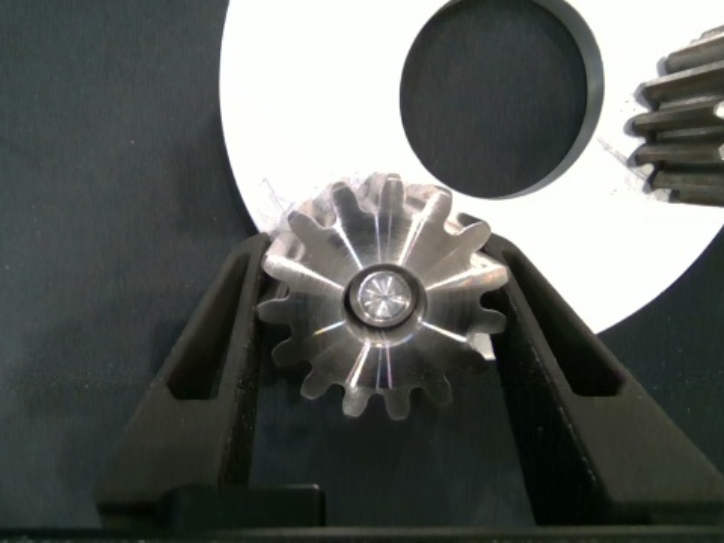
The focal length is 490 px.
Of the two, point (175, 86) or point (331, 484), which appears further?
point (331, 484)

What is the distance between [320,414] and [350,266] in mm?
67

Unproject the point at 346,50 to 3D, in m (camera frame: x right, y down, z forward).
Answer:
(-0.004, -0.052, 0.116)

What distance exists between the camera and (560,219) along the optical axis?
0.127 m

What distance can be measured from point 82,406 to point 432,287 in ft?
0.371

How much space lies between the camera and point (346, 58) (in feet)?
0.381

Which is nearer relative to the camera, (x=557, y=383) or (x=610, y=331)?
(x=557, y=383)

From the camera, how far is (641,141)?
0.407 ft

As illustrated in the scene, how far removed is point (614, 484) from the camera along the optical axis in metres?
0.066

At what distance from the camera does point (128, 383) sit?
13.9cm

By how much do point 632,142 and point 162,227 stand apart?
12.3 centimetres

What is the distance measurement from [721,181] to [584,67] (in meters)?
0.043

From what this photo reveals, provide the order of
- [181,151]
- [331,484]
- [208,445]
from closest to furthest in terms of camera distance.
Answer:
[208,445] → [181,151] → [331,484]

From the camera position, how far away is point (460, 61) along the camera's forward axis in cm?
12.7

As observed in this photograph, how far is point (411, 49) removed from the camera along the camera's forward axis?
0.125m

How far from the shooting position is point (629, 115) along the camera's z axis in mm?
123

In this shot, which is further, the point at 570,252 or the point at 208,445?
the point at 570,252

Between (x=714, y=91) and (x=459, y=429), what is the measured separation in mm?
104

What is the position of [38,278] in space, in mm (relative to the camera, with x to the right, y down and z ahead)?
(-92, 2, 132)

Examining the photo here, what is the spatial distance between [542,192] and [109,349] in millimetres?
126

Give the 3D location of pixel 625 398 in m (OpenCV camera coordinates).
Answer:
(0.040, 0.020, 0.078)

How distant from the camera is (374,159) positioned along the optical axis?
121 millimetres

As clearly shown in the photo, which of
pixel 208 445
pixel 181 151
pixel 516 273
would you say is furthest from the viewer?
pixel 181 151
